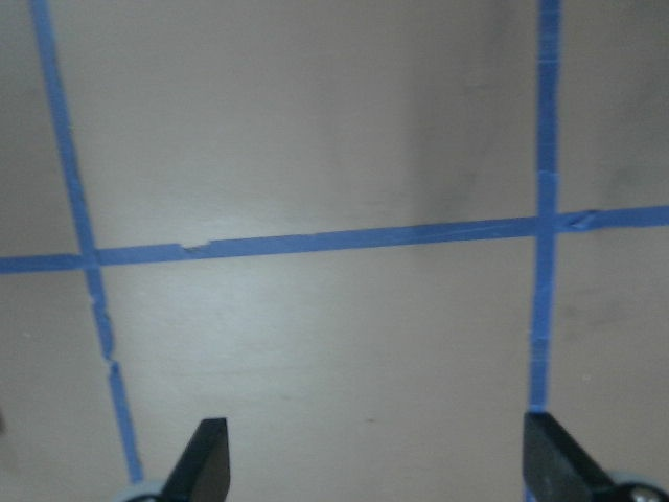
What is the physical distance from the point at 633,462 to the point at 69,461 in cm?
34.3

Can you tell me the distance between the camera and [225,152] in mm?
249

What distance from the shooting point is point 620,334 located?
0.25 metres

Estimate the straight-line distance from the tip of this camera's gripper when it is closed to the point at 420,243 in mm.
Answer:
115

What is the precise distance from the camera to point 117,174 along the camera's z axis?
258 millimetres

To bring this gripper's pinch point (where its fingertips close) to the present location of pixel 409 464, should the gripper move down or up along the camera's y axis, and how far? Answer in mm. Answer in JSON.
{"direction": "down", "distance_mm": 68}

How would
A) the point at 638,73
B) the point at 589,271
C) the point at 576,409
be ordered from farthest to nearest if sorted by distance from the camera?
1. the point at 576,409
2. the point at 589,271
3. the point at 638,73

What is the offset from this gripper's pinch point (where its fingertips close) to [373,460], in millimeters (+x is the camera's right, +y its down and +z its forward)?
(10, 66, 129)

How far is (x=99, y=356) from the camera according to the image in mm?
289

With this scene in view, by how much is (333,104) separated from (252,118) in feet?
0.14

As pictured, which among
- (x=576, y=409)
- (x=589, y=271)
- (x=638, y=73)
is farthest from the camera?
(x=576, y=409)

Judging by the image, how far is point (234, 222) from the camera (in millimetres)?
258

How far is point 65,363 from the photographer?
0.29 m

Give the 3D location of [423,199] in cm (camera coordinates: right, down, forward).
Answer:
(4.4, -2.7, 24.5)

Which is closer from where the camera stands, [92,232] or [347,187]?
[347,187]

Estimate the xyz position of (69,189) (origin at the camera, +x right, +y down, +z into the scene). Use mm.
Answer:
(-144, -34, 263)

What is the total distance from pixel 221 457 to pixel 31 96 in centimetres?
22.0

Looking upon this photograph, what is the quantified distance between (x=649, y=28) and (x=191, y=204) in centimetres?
23.2

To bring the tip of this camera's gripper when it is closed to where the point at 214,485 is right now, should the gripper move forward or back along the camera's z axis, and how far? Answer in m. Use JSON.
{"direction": "back", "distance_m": 0.030}

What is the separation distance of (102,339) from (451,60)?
244 mm

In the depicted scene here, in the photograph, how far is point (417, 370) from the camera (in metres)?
0.27

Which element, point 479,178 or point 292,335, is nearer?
point 479,178

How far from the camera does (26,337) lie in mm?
291

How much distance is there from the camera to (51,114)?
25.3 centimetres

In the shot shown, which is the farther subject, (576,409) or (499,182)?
(576,409)

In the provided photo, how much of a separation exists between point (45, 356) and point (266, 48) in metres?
0.22

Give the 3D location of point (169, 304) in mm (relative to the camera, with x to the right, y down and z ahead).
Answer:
(-94, 29, 275)
